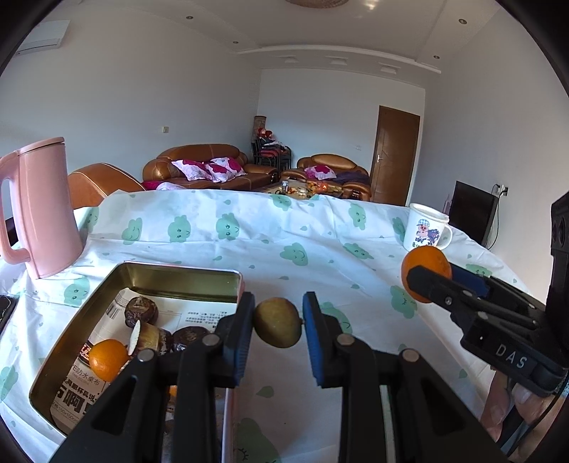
Question: Estimate how far from the lens the spot at pixel (246, 182) is. (Unit: cm) Roughly is fine.
Answer: 286

Question: Estimate how far from the lens the spot at pixel (399, 245) is. (Unit: cm) Roughly is fine.
Answer: 44

Question: Please verify whether the lens is less than 600 cm from the spot at pixel (329, 145). Answer yes or no.
Answer: yes

Question: The spot at pixel (329, 145) from the spot at pixel (246, 182), distance (cm)? Roughly is fine.
Answer: 221

Question: Relative to the camera, is the spot at pixel (241, 400) farther off than the spot at pixel (274, 72)? Answer yes or no.
Answer: no

Question: Pick the farther one: the spot at pixel (212, 258) or the spot at pixel (108, 186).
Answer: spot at pixel (108, 186)

